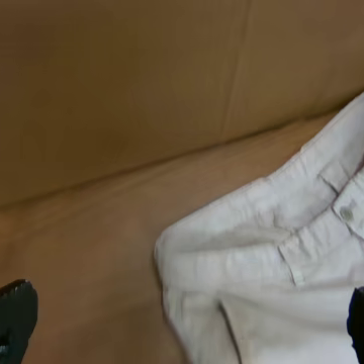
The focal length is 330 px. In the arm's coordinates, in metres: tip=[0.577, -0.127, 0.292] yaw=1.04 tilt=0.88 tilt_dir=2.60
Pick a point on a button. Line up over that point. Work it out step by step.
Button: at (345, 213)
Spot straight below the gripper: (189, 323)
Error right in the image: about 0.198 m
Error up in the image: about 0.129 m
Image right, in the arm's axes = (cos(yaw), sin(yaw)) = (cos(1.04), sin(1.04)) = (0.506, 0.862)
Image up, in the arm's axes = (-sin(yaw), cos(yaw)) = (-0.862, 0.506)
Move = error right * image right + error up * image up = 0.198 * (0.506, 0.862) + 0.129 * (-0.862, 0.506) = (-0.011, 0.236) m
Goal = tip + move = (0.577, -0.127) + (-0.011, 0.236) = (0.566, 0.109) m
Length of the move = sqrt((-0.011)^2 + 0.236^2) = 0.236 m
Lined up already (within 0.02 m)? 0.236 >= 0.02, so no
